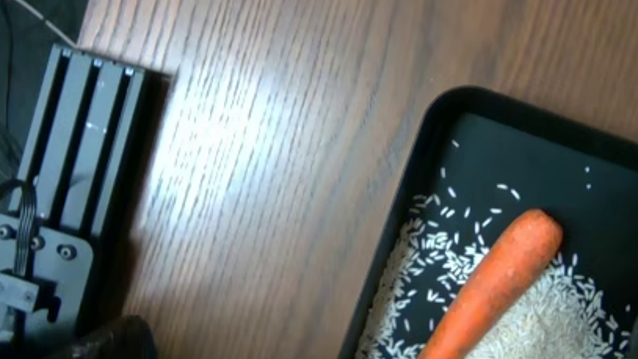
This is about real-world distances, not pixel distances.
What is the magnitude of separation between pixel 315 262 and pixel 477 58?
0.520 feet

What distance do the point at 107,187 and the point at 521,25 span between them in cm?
26.3

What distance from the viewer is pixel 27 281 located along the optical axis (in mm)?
315

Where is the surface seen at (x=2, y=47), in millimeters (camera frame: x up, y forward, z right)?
(296, 1231, -698)

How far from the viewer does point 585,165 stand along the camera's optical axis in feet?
0.917

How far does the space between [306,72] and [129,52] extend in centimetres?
11.1

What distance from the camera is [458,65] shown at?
0.969 ft

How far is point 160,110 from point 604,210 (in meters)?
0.276

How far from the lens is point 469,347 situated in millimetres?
287

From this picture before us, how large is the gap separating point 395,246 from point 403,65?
110mm

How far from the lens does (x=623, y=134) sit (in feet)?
0.914

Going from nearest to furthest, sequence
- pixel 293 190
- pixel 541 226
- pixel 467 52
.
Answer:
pixel 541 226 < pixel 467 52 < pixel 293 190

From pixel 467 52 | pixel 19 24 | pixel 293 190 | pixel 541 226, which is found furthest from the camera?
pixel 19 24

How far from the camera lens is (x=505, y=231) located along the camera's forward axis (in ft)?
0.908

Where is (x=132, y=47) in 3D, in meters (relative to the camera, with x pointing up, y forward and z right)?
(0.082, 0.331, -0.114)

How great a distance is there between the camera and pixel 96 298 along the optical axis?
335 mm

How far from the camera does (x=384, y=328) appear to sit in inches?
12.20

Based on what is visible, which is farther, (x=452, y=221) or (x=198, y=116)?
(x=198, y=116)

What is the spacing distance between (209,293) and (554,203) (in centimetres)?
21.9

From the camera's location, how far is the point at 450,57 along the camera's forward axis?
0.296m

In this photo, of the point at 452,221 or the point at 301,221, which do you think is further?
the point at 301,221

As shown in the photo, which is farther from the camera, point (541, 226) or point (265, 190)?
point (265, 190)

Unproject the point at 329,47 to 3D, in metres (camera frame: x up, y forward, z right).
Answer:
(0.080, 0.310, 0.007)
